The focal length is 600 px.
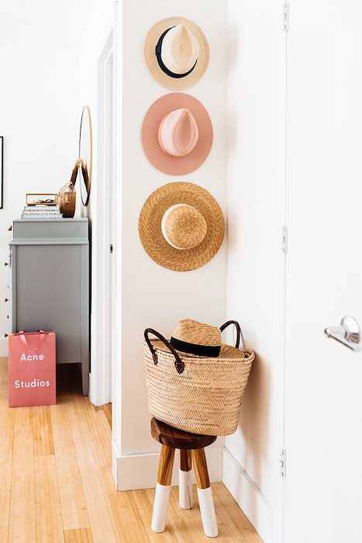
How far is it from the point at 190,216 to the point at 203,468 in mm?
985

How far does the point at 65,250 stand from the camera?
3.96m

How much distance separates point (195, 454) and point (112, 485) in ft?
1.85

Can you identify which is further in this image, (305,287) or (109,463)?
(109,463)

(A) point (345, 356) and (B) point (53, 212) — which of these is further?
(B) point (53, 212)

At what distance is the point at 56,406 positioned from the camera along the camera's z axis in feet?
12.4

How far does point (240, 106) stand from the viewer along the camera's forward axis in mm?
2486

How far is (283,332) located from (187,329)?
15.2 inches

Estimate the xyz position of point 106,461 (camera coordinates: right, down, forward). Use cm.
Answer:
(-36, 91, 290)

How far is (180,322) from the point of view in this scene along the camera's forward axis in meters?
2.29

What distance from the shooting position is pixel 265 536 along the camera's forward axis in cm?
218

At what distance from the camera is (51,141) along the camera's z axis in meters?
4.98

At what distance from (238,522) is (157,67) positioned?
187 centimetres

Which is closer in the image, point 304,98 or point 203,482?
point 304,98

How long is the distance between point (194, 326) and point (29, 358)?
1806 millimetres

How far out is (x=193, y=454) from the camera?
233 cm

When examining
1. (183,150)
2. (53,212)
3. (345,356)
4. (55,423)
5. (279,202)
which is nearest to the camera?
(345,356)

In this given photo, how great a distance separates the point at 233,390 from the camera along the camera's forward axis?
7.30 feet

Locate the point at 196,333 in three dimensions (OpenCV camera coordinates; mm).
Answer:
(57, 231, 2234)

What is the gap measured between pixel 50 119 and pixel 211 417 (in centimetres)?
349

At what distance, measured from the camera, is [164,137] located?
2516mm

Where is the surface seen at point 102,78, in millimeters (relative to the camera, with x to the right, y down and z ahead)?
(-482, -1187, 3725)

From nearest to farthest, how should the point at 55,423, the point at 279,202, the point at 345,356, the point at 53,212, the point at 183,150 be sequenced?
the point at 345,356
the point at 279,202
the point at 183,150
the point at 55,423
the point at 53,212
